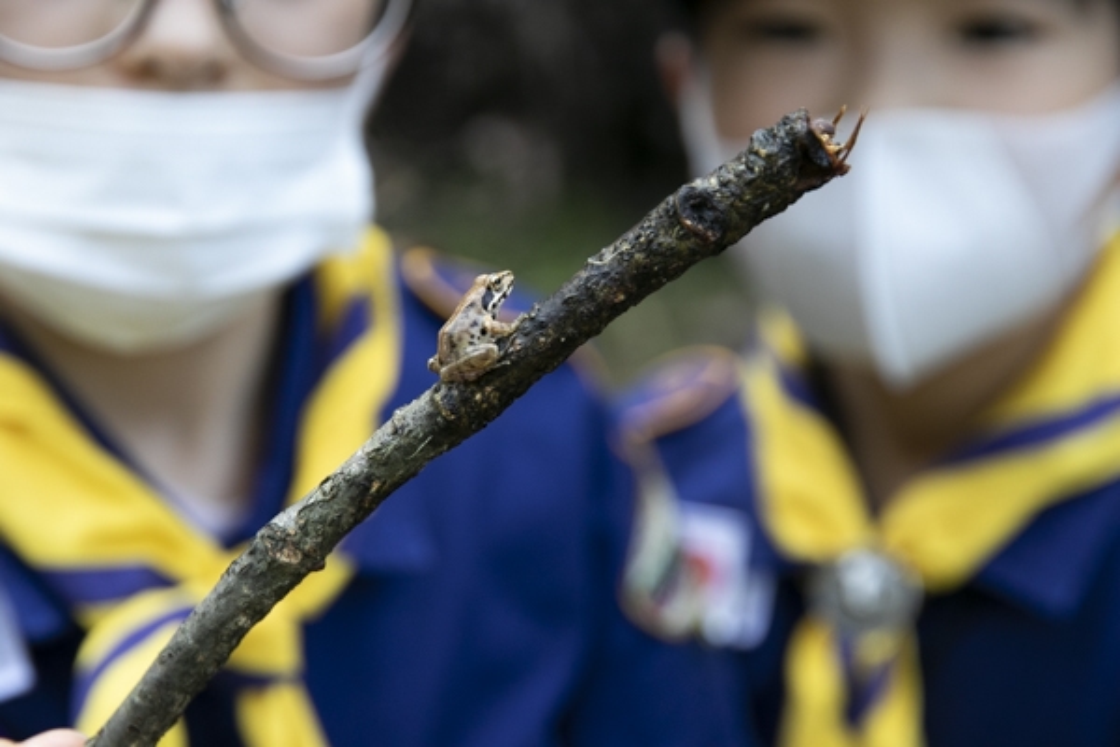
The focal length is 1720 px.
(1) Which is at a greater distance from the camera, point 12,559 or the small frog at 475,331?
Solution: point 12,559
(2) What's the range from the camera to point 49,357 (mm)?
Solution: 514 millimeters
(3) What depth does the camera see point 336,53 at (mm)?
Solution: 519 millimeters
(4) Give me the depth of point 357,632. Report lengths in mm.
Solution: 528 millimeters
